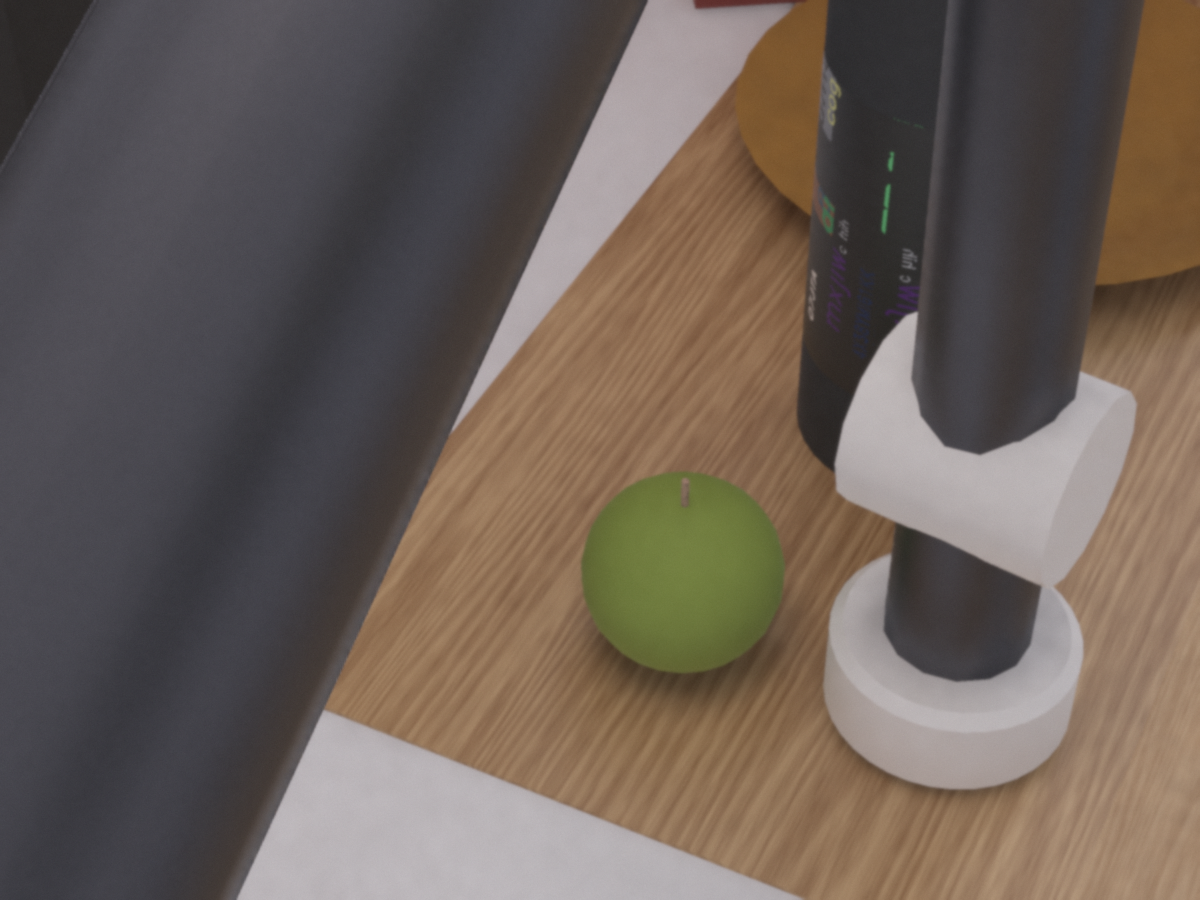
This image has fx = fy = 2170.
Query: Camera-wise, the surface at x=833, y=218 or the surface at x=232, y=825, which is closer?
Result: The surface at x=232, y=825.
Query: Is the distance from the camera to the surface at x=1067, y=333 smaller than the distance from the camera to the surface at x=866, y=672?
Result: Yes.
Query: Who is nearer to the camera, the surface at x=96, y=178 or the surface at x=788, y=754?
Result: The surface at x=96, y=178.
Query: Report the depth value at the surface at x=136, y=818. [inches]
Result: 6.4 inches.
Query: How long would a straight line from the surface at x=833, y=218 to the surface at x=96, y=178 be? [inches]
Result: 21.5 inches.
